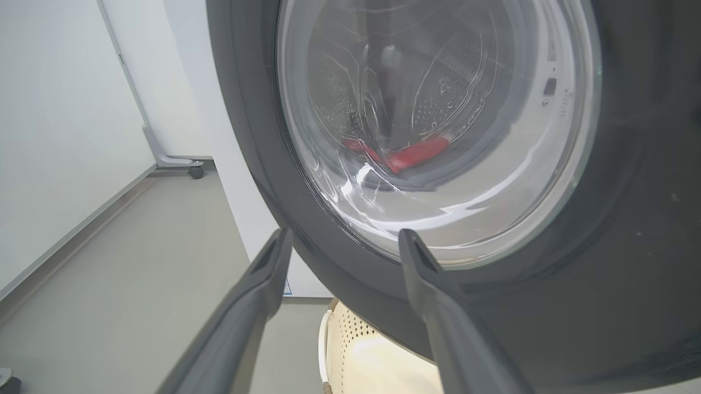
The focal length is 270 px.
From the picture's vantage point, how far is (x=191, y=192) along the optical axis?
3.137ft

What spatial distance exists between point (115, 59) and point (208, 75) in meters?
0.782

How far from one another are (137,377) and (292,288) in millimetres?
307

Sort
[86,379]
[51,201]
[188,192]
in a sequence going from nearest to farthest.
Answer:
[86,379] → [51,201] → [188,192]

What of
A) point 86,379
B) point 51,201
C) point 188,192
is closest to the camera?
point 86,379

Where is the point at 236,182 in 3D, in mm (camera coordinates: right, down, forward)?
(-175, -14, 420)

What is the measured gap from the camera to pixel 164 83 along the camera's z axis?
2.850 feet

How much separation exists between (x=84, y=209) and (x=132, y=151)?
24.0cm

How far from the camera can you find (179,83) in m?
0.865

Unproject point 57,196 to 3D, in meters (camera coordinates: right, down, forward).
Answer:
(-0.810, 0.012, 0.712)

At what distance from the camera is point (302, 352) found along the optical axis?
0.496 m

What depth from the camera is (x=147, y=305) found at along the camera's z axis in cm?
58.2

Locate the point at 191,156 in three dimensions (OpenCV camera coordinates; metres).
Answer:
(-0.606, -0.137, 1.029)

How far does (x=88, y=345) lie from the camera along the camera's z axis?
1.665ft

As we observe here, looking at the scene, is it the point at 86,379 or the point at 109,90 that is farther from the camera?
the point at 109,90

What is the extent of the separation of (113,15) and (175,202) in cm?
58.9

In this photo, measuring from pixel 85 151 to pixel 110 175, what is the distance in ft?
0.362

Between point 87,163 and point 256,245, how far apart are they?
2.281 feet

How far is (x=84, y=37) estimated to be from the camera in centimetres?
71.0

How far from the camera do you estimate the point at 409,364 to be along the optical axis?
465 millimetres

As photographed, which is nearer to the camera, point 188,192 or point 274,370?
point 274,370

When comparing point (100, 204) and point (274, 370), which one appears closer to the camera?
point (274, 370)

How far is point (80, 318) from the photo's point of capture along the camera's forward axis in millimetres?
560
